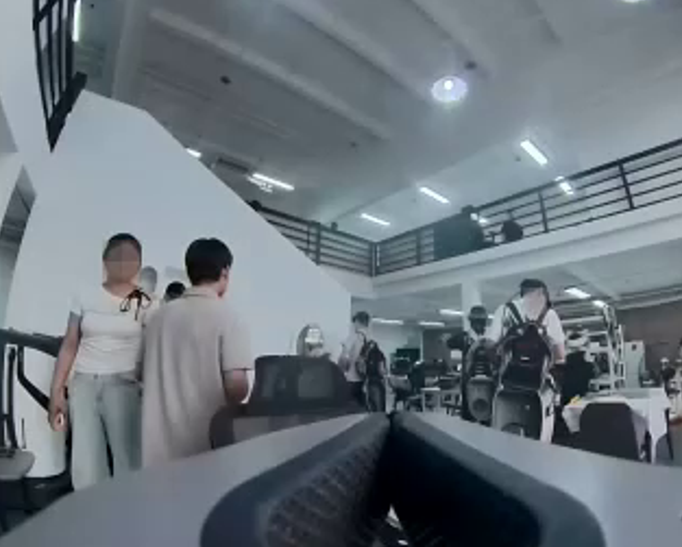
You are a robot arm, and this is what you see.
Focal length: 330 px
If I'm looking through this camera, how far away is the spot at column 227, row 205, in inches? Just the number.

157.9

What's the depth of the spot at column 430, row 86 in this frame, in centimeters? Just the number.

564.1

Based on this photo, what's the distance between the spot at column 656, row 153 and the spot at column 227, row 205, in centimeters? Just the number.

608.1

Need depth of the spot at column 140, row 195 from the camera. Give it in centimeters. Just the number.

340.2

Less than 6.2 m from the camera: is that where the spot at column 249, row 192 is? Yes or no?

No

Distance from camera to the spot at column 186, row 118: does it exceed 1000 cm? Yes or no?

No

